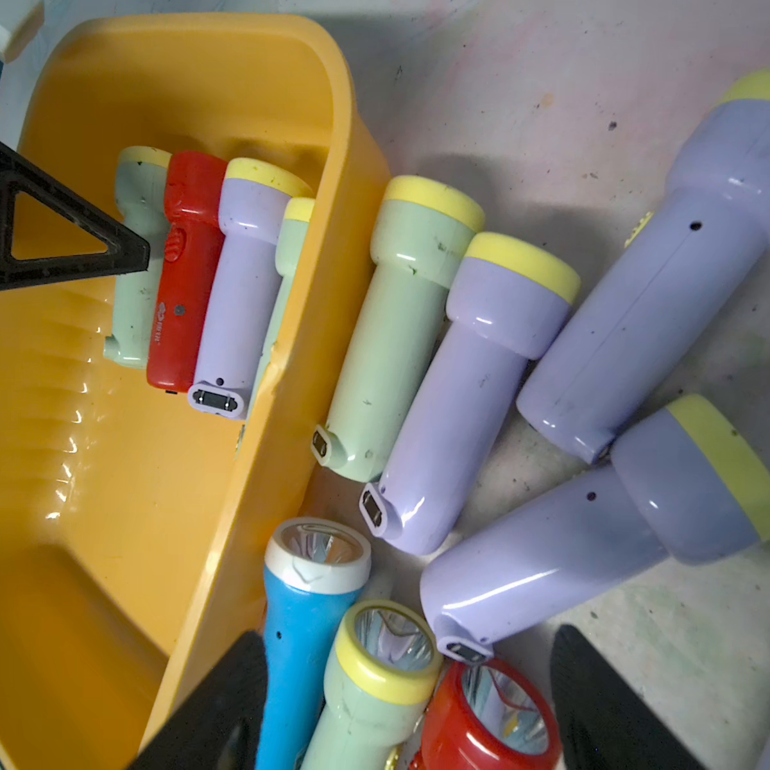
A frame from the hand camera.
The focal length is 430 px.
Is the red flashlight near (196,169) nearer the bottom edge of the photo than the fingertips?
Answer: No.
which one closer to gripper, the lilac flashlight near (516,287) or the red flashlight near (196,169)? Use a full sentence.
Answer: Comparing distances from the fingertips to the lilac flashlight near (516,287) and to the red flashlight near (196,169), the shorter one belongs to the lilac flashlight.
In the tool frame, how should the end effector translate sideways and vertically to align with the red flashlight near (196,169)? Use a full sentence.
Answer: The in-plane displacement from the gripper axis to the red flashlight near (196,169) amounts to 10.6 cm left and 8.7 cm up.
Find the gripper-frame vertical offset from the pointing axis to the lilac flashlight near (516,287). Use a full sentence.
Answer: The up/down offset of the lilac flashlight near (516,287) from the tool axis, in the end effector's frame, is 5.2 cm up.
